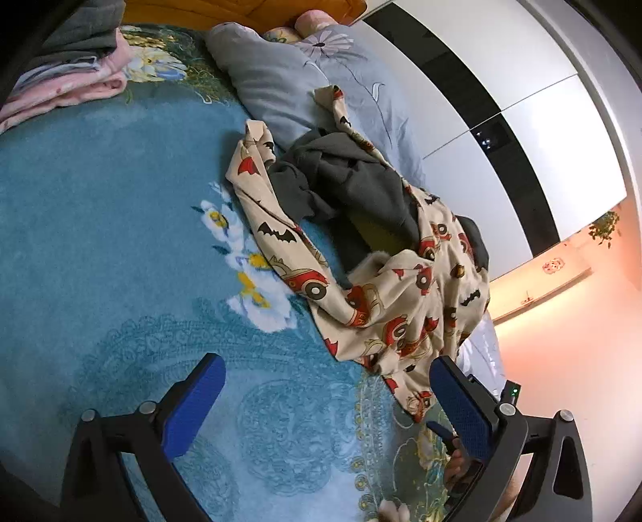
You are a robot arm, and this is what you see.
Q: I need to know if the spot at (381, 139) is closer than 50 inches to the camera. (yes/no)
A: yes
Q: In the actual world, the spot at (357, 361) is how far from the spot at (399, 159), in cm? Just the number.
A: 76.2
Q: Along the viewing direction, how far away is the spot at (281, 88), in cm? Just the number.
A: 35.4
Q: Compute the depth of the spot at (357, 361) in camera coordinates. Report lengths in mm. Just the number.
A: 248
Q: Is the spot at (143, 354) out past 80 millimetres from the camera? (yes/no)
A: yes
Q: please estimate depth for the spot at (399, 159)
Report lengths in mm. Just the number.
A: 763
